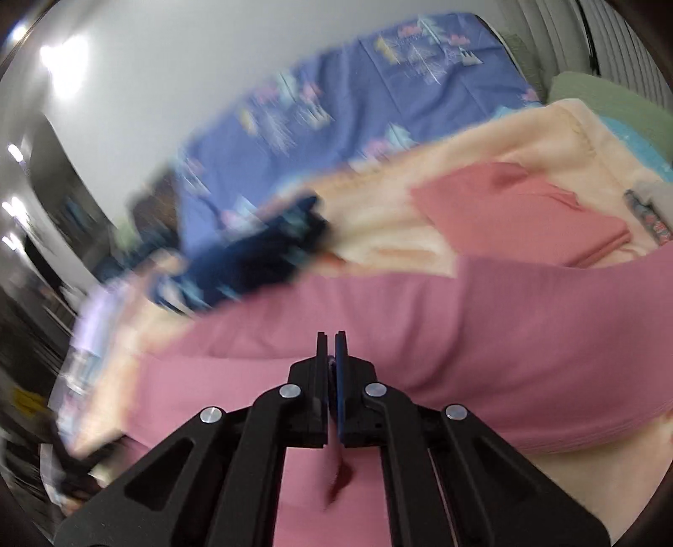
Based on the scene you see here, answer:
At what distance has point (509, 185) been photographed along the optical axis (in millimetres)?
289

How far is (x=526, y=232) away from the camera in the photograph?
186 mm

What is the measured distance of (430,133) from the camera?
27.23 inches

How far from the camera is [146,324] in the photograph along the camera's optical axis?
1.733 feet

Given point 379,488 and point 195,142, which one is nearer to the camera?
point 379,488

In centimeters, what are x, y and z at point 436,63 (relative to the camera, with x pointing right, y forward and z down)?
(35.3, 61.4, -72.2)

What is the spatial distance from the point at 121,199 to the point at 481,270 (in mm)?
1965

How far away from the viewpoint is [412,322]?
180 millimetres

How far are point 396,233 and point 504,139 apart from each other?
28.2cm

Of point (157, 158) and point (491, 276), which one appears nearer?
point (491, 276)

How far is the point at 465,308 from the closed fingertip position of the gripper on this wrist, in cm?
8.6

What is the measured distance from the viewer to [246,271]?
271 millimetres

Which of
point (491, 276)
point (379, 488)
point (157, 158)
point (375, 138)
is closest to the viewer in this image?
point (379, 488)

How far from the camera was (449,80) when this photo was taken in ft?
2.032

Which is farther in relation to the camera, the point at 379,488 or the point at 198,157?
the point at 198,157

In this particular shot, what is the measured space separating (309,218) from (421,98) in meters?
0.670

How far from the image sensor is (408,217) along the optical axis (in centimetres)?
34.4

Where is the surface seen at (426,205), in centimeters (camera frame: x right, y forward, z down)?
(12.3, 32.2, -9.0)

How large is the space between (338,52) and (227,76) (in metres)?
0.482

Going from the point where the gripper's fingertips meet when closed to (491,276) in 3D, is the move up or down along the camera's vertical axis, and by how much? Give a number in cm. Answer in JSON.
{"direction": "up", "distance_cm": 3.4}

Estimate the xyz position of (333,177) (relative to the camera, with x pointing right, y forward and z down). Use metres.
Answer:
(-0.002, 0.540, -0.210)

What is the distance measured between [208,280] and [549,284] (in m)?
0.340

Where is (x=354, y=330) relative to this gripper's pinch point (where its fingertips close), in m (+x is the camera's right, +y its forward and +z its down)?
(0.015, 0.075, 0.010)

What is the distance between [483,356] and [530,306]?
4.8 centimetres

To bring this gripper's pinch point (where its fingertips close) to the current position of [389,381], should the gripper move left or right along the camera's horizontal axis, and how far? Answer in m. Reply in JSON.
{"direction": "right", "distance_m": 0.035}

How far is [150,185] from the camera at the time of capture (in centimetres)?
104.3

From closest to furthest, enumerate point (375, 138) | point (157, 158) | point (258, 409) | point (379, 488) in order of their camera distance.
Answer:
point (258, 409) → point (379, 488) → point (375, 138) → point (157, 158)
